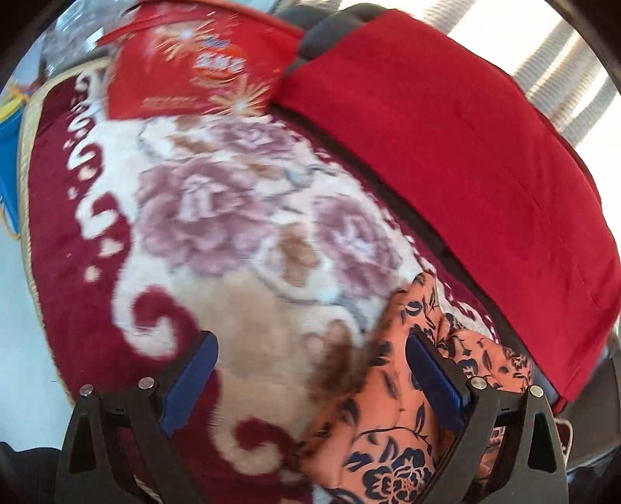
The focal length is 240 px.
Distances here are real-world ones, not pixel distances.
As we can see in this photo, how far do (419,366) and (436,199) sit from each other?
14.46 inches

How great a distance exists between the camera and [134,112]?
202 mm

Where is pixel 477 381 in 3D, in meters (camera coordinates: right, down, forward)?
(0.060, 0.042, 0.062)

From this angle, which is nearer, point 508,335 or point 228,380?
point 228,380

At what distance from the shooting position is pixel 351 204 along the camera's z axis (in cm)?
28.7

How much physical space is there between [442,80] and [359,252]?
0.468 m

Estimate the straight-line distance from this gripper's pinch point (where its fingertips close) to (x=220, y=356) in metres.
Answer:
0.061

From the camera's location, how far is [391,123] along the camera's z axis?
378 mm

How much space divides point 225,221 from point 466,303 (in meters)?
0.364

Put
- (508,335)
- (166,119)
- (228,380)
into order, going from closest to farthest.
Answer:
1. (228,380)
2. (166,119)
3. (508,335)

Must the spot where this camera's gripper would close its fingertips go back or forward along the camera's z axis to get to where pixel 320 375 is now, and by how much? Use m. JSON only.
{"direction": "forward", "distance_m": 0.036}

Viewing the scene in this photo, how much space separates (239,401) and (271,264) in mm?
104

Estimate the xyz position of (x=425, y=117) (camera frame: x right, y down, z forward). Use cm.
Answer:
(22.9, -28.9, 36.5)

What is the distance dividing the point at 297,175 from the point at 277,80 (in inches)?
9.23

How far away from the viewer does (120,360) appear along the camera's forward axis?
3.98 inches

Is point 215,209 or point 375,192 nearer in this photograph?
point 215,209

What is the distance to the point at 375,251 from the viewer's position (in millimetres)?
273

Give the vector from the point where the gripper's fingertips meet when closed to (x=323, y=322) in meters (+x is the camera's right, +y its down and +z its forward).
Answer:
(0.012, 0.013, 0.059)

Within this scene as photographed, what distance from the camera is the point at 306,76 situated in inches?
15.82

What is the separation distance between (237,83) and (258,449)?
0.445 m

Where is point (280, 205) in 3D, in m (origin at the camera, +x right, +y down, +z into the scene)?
(-0.028, -0.057, 0.227)

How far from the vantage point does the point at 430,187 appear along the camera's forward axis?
371 millimetres

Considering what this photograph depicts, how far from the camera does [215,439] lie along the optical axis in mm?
107

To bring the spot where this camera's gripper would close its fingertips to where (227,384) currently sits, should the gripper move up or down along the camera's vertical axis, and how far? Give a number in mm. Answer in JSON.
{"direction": "down", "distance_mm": 40}

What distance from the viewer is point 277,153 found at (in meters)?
0.294

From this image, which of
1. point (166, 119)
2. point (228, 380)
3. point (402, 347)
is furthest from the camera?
point (166, 119)
